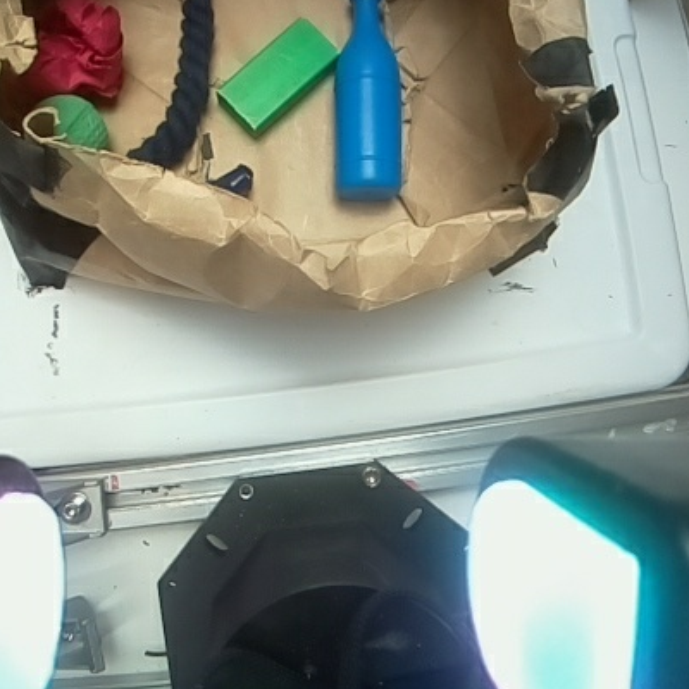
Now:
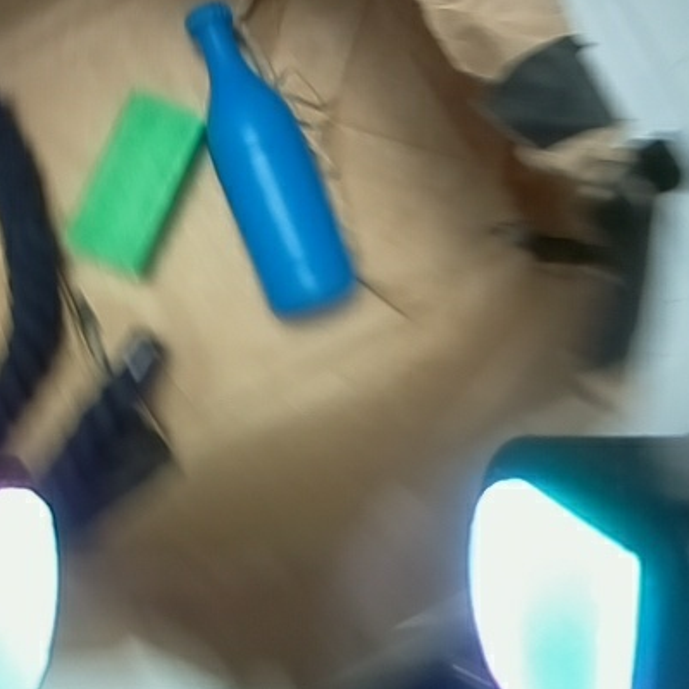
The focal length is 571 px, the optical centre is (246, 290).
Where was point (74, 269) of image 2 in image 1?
[211, 118]
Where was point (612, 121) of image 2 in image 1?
[592, 85]
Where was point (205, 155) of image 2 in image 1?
[330, 78]
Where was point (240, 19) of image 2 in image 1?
[386, 0]
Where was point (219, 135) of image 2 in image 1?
[346, 64]
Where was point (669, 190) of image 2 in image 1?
[607, 120]
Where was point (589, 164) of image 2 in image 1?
[568, 99]
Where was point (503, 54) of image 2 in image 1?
[543, 38]
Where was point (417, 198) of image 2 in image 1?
[459, 161]
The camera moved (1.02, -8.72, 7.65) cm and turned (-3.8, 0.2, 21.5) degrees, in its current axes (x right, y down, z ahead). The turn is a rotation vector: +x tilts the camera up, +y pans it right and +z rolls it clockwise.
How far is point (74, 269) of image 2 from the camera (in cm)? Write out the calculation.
In image 1: (211, 118)
Lens distortion: small
Without the rotation = (211, 118) rotated by (3.8, -0.2, -21.5) degrees = (139, 103)
Shift in y = 103 - 269 = -166 px
Pixels from centre = 103 - 290 = -187 px
Depth = (focal length * move down - pixels from centre * move ahead) / shift = (571 * (-8.72) - (-187) * 7.65) / (-166) = (-4979.12 - (-1430.55)) / (-166) = -3548.57 / (-166) = 21.4 cm
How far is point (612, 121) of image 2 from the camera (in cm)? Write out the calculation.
In image 1: (592, 85)
Lens distortion: too large to triangulate
Estimated depth: about 10.4 cm
